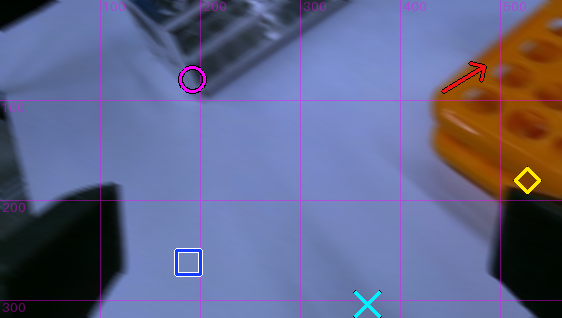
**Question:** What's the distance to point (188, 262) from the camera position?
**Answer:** approx. 23.0 cm

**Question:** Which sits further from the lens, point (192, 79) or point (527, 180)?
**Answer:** point (192, 79)

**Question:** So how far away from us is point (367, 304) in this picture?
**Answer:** approx. 19.4 cm

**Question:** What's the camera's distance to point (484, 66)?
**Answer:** approx. 20.3 cm

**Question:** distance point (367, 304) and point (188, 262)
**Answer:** approx. 10.6 cm

